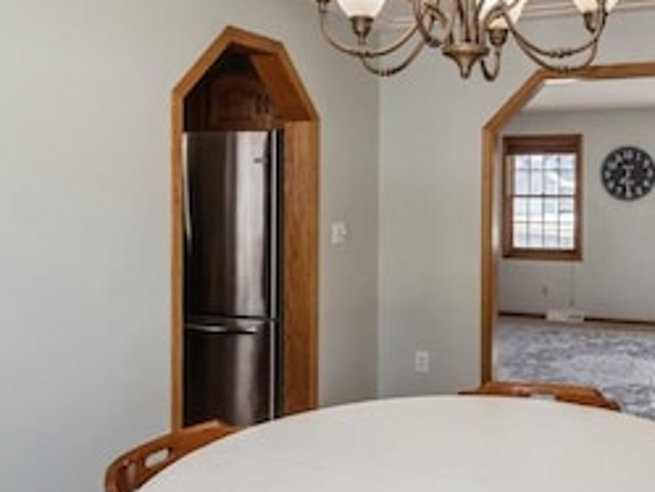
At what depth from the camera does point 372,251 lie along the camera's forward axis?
446 cm

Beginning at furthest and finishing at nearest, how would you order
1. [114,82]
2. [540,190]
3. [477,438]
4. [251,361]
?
[540,190]
[251,361]
[114,82]
[477,438]

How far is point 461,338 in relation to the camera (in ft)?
13.9

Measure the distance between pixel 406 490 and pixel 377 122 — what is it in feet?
10.5

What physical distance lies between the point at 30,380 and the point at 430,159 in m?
2.46

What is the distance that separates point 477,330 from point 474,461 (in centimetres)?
260

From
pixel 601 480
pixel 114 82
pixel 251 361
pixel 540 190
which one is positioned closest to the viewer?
pixel 601 480

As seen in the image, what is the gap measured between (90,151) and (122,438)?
101 cm

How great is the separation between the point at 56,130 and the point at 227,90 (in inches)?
65.1

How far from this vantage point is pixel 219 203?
3.96 metres

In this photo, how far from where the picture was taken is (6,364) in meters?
2.52

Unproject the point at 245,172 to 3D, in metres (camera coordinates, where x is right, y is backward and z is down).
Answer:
(-0.37, -3.90, -0.37)

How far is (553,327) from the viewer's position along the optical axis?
25.6 feet

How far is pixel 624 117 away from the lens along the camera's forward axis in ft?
25.1

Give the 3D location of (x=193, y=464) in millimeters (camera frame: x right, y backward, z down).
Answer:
(-268, -1746, 463)

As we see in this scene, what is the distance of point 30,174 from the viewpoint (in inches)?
101

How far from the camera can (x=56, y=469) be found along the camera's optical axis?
2.69 meters

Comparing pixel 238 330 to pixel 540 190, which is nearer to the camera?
pixel 238 330

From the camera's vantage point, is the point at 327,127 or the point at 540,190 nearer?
the point at 327,127

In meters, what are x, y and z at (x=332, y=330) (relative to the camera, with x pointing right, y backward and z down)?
(0.06, -4.09, 0.44)

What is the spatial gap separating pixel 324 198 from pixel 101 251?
1.42 metres

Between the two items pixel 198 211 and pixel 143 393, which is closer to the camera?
pixel 143 393

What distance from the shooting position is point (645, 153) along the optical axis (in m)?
7.57
